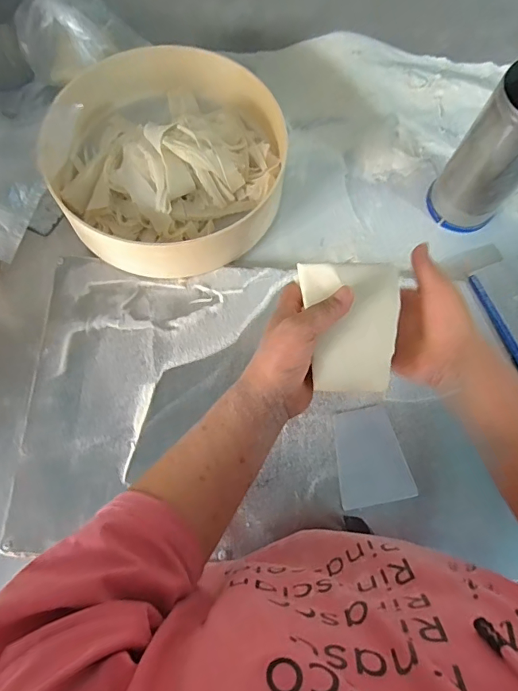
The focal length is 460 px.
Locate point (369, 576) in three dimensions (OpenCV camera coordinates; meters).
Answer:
(0.080, 0.167, 0.329)

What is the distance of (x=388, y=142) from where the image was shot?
651 millimetres

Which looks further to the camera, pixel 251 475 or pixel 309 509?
pixel 309 509

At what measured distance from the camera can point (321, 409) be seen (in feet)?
1.749

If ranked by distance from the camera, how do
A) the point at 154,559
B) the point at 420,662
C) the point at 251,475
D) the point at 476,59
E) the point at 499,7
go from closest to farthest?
the point at 420,662
the point at 154,559
the point at 251,475
the point at 499,7
the point at 476,59

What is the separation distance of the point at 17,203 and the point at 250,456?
1.292 feet

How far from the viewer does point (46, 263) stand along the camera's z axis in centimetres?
58.9

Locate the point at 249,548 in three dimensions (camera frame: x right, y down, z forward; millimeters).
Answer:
(-10, 218, 488)

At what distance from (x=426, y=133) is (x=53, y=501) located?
0.688 metres

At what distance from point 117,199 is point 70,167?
0.095 m

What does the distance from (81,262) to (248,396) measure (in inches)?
13.37

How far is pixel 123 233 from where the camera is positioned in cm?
56.3

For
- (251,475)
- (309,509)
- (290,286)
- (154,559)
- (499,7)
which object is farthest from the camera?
(499,7)

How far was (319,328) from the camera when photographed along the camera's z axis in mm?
357

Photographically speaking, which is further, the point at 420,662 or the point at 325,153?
the point at 325,153

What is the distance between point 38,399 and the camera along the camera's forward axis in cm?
53.1

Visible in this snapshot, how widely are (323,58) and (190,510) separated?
0.627 meters

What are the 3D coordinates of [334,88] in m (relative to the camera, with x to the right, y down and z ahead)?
(0.107, -0.364, 0.647)

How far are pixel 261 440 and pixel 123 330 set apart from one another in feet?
0.896

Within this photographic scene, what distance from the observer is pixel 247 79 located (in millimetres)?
594

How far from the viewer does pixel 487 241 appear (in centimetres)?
61.7

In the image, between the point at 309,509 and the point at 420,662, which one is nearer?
the point at 420,662

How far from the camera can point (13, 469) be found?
0.511 metres
